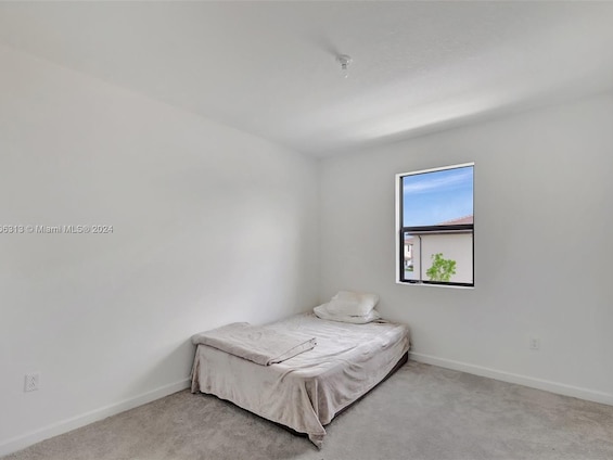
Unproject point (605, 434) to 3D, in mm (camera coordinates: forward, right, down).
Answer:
(2042, 1962, 1339)

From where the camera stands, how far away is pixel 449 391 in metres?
2.74

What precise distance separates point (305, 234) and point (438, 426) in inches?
103

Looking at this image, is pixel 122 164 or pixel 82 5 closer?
pixel 82 5

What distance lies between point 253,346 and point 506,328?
2281 mm

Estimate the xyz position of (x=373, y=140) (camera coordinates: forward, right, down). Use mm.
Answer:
(3714, 780, -1031)

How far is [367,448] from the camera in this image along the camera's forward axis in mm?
2012

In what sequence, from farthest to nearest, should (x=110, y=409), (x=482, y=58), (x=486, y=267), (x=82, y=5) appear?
(x=486, y=267), (x=110, y=409), (x=482, y=58), (x=82, y=5)

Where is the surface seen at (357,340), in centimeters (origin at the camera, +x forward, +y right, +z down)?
(297, 47, 101)

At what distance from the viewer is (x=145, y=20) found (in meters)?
1.78

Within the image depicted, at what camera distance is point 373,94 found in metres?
2.60

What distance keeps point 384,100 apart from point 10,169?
265 cm

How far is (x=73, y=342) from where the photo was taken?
2315 millimetres

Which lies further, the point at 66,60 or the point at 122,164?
the point at 122,164

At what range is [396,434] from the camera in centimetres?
215

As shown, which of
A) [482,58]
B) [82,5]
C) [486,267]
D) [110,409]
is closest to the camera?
[82,5]

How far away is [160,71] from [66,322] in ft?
6.05

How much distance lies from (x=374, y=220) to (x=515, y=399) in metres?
2.19

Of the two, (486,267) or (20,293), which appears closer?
(20,293)

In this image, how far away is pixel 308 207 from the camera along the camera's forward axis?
171 inches

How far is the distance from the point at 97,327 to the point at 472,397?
296cm

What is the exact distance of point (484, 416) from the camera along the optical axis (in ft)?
7.63

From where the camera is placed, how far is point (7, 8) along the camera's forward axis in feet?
5.73
